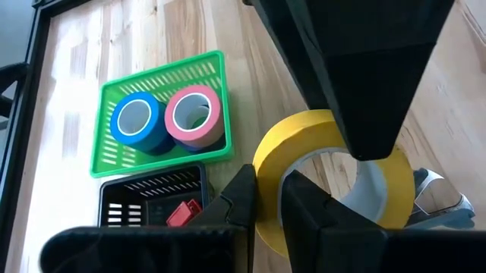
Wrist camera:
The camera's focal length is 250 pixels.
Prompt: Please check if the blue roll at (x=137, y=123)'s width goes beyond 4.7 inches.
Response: no

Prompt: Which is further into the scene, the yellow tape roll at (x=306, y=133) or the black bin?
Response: black bin

